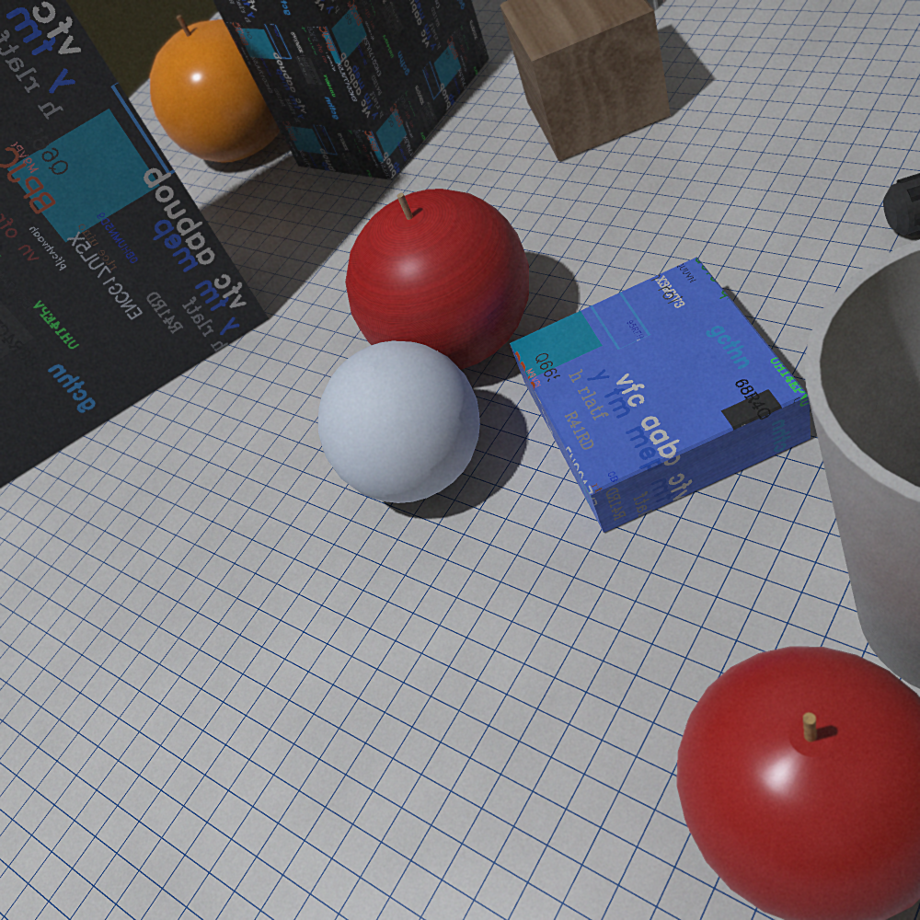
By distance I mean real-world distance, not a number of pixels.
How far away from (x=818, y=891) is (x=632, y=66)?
1.110 ft

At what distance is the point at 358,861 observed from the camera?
28.8cm

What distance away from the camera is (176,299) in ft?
1.373

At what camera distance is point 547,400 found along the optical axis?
338 millimetres

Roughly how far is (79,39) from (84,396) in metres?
0.150

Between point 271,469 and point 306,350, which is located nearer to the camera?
point 271,469

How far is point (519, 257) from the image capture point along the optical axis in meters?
0.362

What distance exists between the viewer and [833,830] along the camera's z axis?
205 millimetres

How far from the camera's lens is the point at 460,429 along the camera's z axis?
0.329m

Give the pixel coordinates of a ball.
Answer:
(398, 421)

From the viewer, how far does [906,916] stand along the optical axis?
23.9 cm

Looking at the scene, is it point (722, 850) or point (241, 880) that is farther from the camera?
point (241, 880)

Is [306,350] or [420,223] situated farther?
[306,350]

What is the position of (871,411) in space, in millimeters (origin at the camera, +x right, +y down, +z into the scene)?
(103, -12, 247)

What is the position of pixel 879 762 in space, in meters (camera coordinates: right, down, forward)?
(0.089, 0.064, 0.208)

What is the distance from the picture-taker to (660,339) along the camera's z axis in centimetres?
33.9

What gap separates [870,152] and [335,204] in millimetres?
244

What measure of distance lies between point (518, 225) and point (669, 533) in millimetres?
176
